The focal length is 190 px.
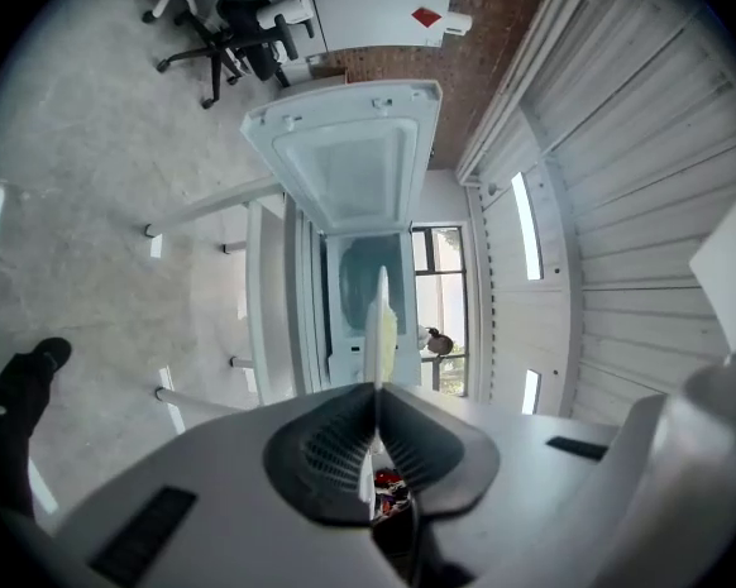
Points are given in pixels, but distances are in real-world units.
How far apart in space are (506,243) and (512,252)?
0.197m

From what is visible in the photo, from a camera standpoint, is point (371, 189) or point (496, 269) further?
point (496, 269)

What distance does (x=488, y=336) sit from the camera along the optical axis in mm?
2833

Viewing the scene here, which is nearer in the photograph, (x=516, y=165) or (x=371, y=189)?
(x=371, y=189)

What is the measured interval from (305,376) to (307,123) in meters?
0.427

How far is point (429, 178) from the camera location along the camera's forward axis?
116.14 inches

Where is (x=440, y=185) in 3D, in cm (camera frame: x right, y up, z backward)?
(126.9, 191.7, -294.1)

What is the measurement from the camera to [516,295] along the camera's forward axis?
2.181 metres

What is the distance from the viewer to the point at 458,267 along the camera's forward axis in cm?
317.0

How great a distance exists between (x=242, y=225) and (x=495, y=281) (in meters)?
3.296

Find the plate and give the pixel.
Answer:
(378, 329)

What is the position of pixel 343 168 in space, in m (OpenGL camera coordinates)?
(-0.037, 0.181, -0.245)

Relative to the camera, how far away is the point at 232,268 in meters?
0.986

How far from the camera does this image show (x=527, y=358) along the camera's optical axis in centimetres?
194.1

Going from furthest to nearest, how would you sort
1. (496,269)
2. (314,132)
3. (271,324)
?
(496,269) → (271,324) → (314,132)

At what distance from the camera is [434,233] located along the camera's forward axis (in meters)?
3.177

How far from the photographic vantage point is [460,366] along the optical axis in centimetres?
317.2

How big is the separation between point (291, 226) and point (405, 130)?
30.3 cm
